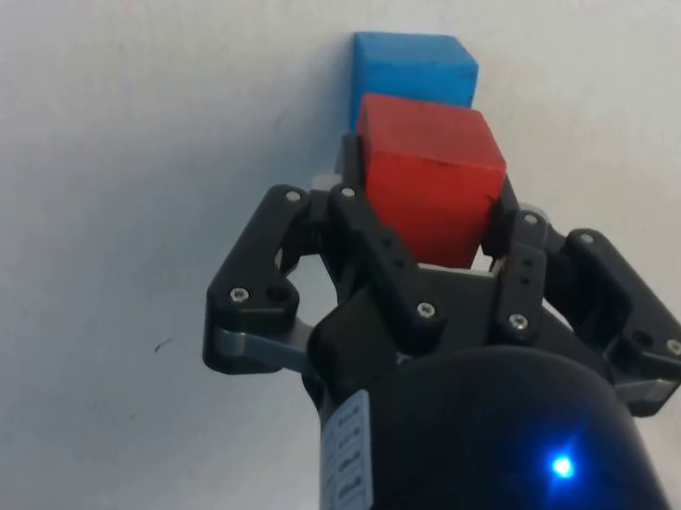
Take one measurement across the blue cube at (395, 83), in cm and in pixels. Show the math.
Actual span: about 6.0 cm
Edges: (352, 81), (475, 87)
Span in pixels = sqrt((475 - 352)^2 + (87 - 81)^2) = 123 px
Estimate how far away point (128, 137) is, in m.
0.340
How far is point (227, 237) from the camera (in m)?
0.380
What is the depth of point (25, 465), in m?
0.473
